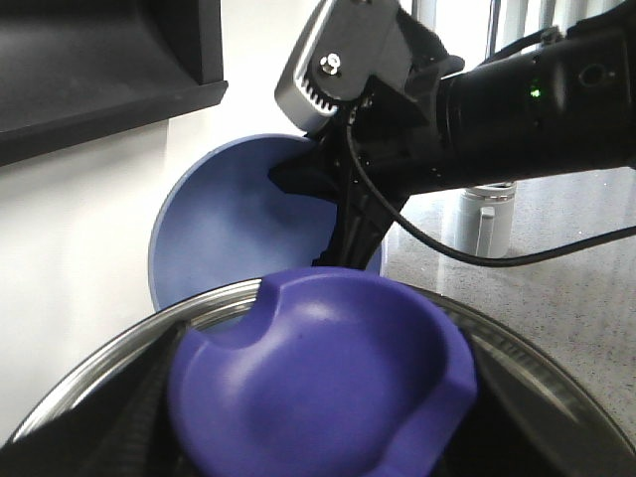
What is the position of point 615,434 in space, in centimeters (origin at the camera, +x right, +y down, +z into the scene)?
(8.0, 5.9, 13.4)

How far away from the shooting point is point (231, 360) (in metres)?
0.094

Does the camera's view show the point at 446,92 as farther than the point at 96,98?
No

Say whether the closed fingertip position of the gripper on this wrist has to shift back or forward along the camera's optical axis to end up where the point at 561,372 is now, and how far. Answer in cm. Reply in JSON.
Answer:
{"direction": "forward", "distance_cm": 3.7}

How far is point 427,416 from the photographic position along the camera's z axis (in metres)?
0.088

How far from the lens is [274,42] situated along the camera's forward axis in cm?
66.4

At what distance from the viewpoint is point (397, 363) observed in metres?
0.098

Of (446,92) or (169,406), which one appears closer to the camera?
(169,406)

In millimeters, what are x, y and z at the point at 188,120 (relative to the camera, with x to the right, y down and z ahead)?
(-142, -107, 536)

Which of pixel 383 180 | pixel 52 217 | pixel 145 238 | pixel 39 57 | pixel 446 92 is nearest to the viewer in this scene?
pixel 446 92

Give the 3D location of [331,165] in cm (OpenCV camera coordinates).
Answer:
(0.7, -3.1, 28.1)

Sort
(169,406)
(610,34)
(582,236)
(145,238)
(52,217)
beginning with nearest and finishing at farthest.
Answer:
(169,406) → (610,34) → (52,217) → (145,238) → (582,236)

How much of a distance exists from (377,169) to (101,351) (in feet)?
0.513

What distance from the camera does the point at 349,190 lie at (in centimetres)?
25.2

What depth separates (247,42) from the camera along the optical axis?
1.998 feet

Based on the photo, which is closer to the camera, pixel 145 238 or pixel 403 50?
pixel 403 50

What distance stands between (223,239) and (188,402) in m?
0.242

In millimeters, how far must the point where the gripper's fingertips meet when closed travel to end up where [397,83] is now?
144

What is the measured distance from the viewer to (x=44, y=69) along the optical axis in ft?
1.125

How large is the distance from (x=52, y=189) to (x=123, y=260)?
0.352ft

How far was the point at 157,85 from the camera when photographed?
41.4 cm

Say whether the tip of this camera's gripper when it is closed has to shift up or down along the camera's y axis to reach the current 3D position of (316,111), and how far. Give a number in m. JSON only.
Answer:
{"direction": "up", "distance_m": 0.077}

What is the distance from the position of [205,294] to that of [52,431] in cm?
11.0

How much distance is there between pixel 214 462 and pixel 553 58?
0.660 ft

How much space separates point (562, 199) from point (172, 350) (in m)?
1.094

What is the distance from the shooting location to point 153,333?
16.1 cm

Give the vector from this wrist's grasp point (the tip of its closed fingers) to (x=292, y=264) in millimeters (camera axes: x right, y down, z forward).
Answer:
(-18, 0, 232)
